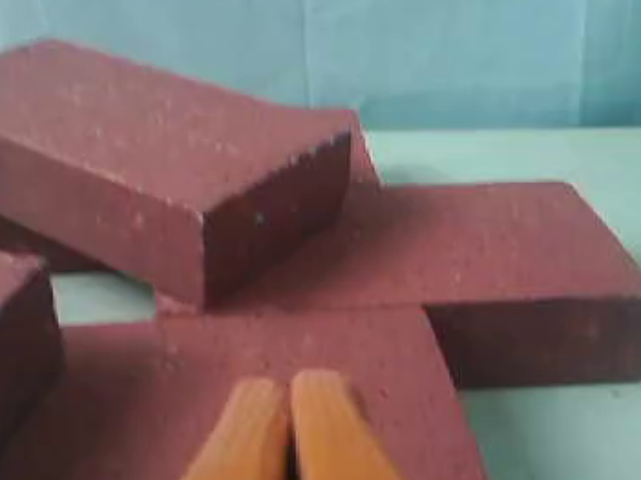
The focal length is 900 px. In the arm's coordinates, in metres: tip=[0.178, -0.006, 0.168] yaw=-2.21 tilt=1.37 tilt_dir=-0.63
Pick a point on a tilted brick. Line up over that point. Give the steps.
Tilted brick: at (119, 148)
Spot straight below the gripper: below the image
Error right in the image ≈ -0.087 m
Error up in the image ≈ 0.294 m
Image right, in the arm's axes = (cos(yaw), sin(yaw)) = (cos(-2.21), sin(-2.21)) = (-0.597, -0.803)
Image up, in the arm's axes = (-sin(yaw), cos(yaw)) = (0.803, -0.597)
Move = error right × image right + error up × image up = -0.087 × (-0.597, -0.803) + 0.294 × (0.803, -0.597) = (0.288, -0.106) m
Target = tip + move = (0.178, -0.006) + (0.288, -0.106) = (0.466, -0.112) m
Distance to move = √(0.288² + (-0.106)²) = 0.307 m
Lined up before moving (within 0.02 m)? 0.307 ≥ 0.02, so no
